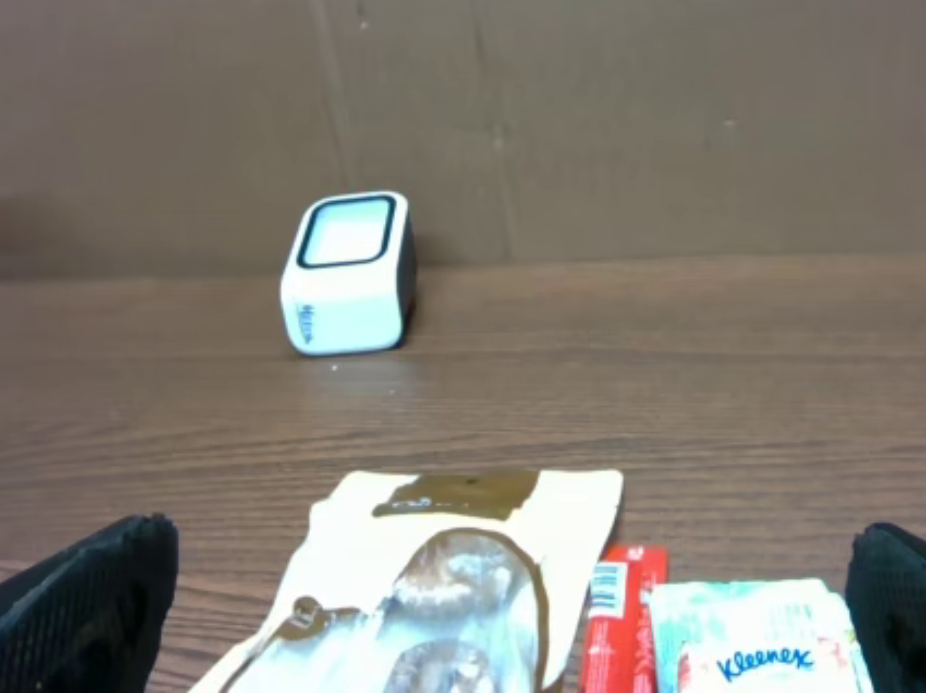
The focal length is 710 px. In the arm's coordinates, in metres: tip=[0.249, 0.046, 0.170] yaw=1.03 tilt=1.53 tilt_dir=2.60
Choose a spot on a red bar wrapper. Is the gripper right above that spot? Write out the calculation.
Red bar wrapper: at (619, 652)
Spot straight below the gripper: below the picture
Gap right in the picture ≈ 0.019 m
Gap up in the picture ≈ 0.114 m
Picture right, in the arm's axes = (cos(yaw), sin(yaw)) = (cos(1.03), sin(1.03)) = (0.515, 0.857)
Picture up, in the arm's axes = (-sin(yaw), cos(yaw)) = (-0.857, 0.515)
Move = gap right × picture right + gap up × picture up = 0.019 × (0.515, 0.857) + 0.114 × (-0.857, 0.515) = (-0.088, 0.075) m
New position = tip + move = (0.249, 0.046) + (-0.088, 0.075) = (0.161, 0.121) m
Length of the move = √((-0.088)² + 0.075²) = 0.116 m
Lined up (within 0.02 m)? 0.116 ≥ 0.02, so no
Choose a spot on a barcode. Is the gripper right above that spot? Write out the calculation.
Barcode: at (611, 572)
Spot straight below the gripper: below the picture
Gap right in the picture ≈ 0.019 m
Gap up in the picture ≈ 0.154 m
Picture right, in the arm's axes = (cos(yaw), sin(yaw)) = (cos(1.03), sin(1.03)) = (0.515, 0.857)
Picture up, in the arm's axes = (-sin(yaw), cos(yaw)) = (-0.857, 0.515)
Move = gap right × picture right + gap up × picture up = 0.019 × (0.515, 0.857) + 0.154 × (-0.857, 0.515) = (-0.122, 0.096) m
New position = tip + move = (0.249, 0.046) + (-0.122, 0.096) = (0.127, 0.142) m
Length of the move = √((-0.122)² + 0.096²) = 0.155 m
Lined up (within 0.02 m)? 0.155 ≥ 0.02, so no
